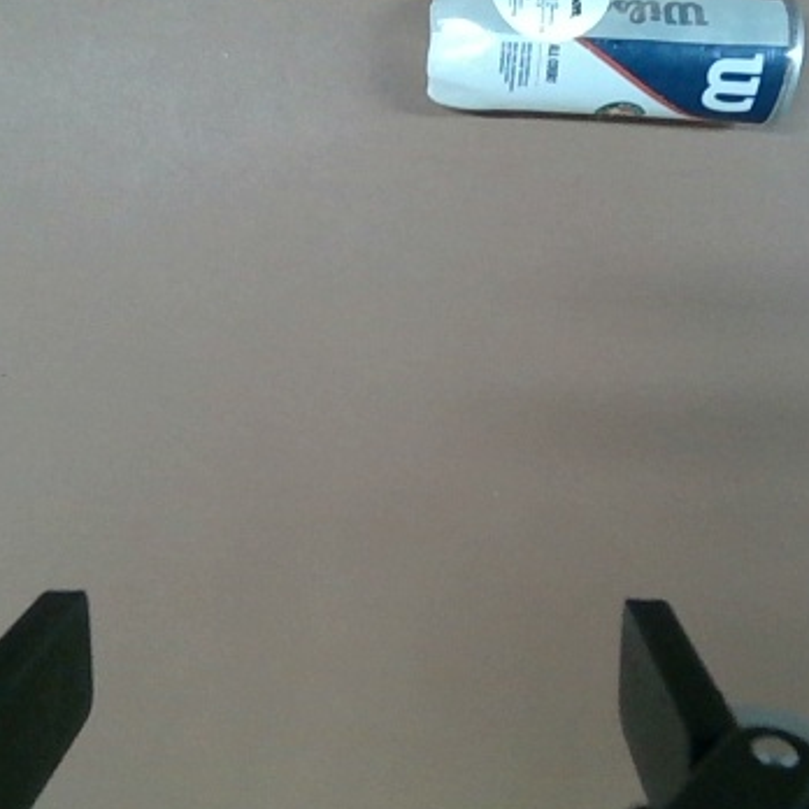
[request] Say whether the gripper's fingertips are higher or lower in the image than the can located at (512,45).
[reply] Lower
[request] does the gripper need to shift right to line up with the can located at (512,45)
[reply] Yes
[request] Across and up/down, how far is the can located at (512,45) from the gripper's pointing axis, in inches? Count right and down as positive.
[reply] 2.6, -7.2
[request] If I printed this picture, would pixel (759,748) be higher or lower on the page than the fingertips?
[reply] Lower
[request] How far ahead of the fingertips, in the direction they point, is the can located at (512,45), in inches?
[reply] 14.6
